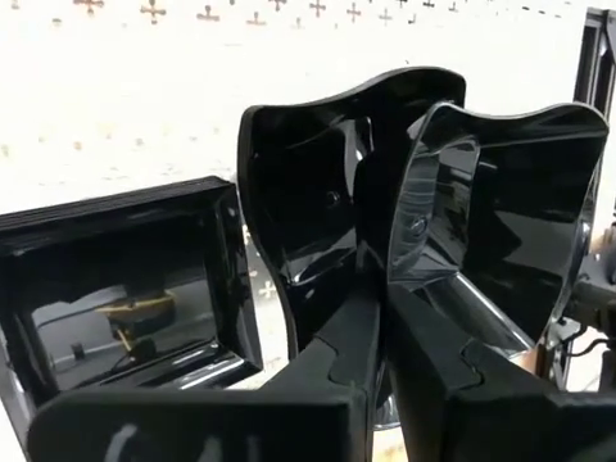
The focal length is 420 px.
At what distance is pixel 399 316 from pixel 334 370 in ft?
0.093

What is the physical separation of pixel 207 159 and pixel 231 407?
0.396ft

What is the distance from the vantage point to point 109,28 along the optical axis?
123 mm

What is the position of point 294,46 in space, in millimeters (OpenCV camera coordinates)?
(-5, -68, 155)

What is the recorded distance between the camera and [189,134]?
14.1cm

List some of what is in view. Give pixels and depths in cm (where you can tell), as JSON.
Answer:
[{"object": "stand", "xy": [89, 104], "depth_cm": 12.5}, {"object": "wavy plate", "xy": [515, 204]}]

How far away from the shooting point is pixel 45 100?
119 millimetres

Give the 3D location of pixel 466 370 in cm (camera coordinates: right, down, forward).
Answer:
(2.5, 2.2, 6.2)

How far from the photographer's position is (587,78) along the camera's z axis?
490 mm

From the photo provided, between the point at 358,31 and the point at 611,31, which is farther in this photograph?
the point at 611,31

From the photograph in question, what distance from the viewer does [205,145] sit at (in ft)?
0.474

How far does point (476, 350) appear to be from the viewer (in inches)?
2.67

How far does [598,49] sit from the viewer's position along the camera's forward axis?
49.0cm

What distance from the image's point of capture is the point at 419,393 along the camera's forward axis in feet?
0.245

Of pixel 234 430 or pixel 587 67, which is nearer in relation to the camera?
pixel 234 430

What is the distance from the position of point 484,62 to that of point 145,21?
0.187 m
